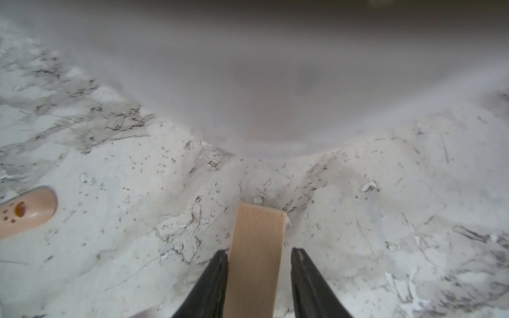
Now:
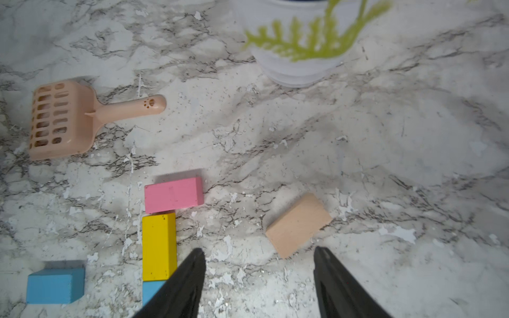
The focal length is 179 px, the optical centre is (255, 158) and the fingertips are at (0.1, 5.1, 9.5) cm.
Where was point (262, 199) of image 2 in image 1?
out of view
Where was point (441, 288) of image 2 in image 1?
out of view
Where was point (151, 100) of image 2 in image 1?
[18, 204]
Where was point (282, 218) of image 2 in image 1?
out of view
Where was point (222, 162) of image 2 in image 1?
[184, 286]
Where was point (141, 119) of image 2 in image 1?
[8, 243]
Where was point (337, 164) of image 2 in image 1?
[376, 232]
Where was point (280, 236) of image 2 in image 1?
out of view
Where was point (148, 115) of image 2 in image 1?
[19, 233]
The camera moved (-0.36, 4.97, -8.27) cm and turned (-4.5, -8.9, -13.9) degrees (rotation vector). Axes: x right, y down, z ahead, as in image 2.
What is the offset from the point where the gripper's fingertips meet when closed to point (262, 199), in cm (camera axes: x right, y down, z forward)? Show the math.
Match in image 1: out of view, so can't triangulate
Depth by eye ≈ 19.4 cm
Right of the camera ≈ 0.7 cm
Down from the camera ≈ 4.2 cm
From the fingertips = (right, down, depth) - fingertips = (0.7, 4.2, 19.4) - (0.1, 5.1, 9.5) = (0.6, -0.9, 9.9) cm
Between the fingers? no
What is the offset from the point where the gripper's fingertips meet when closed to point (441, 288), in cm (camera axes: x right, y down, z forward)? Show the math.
Match in image 1: out of view, so can't triangulate
Depth by eye ≈ 16.6 cm
Right of the camera ≈ 17.3 cm
Down from the camera ≈ 11.4 cm
From the fingertips = (right, down, depth) - fingertips = (17.3, 11.4, 16.6) - (0.1, 5.1, 9.5) = (17.2, 6.3, 7.1) cm
Between the fingers? no
